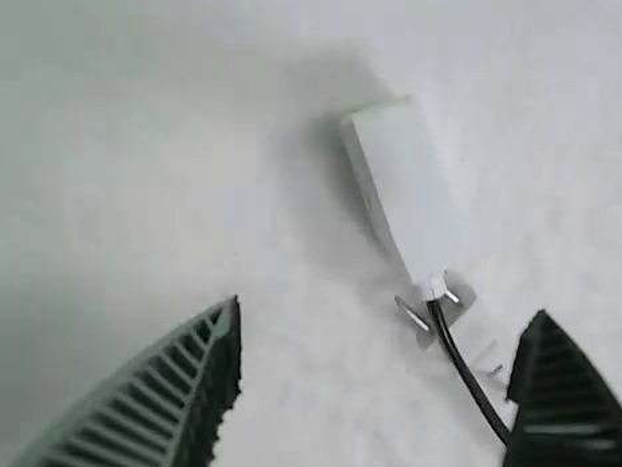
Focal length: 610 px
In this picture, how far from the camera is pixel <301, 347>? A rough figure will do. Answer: Its depth is about 0.19 m.
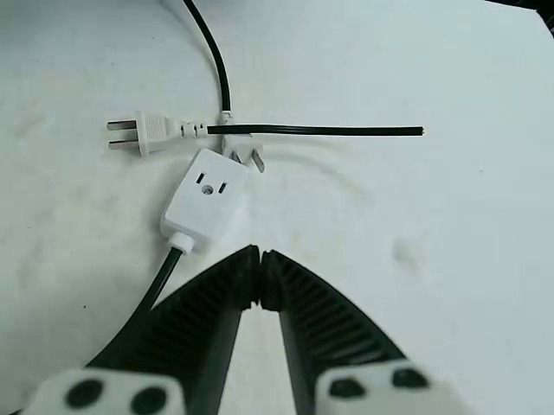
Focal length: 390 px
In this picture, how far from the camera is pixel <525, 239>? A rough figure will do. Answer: Its depth is about 0.26 m.
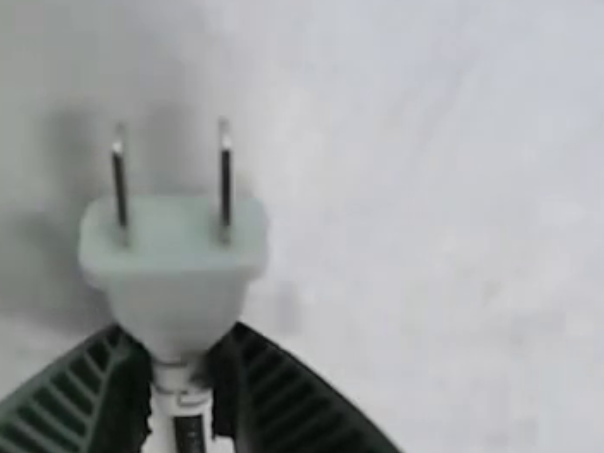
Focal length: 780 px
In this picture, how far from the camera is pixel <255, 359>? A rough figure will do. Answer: Its depth is about 0.12 m.
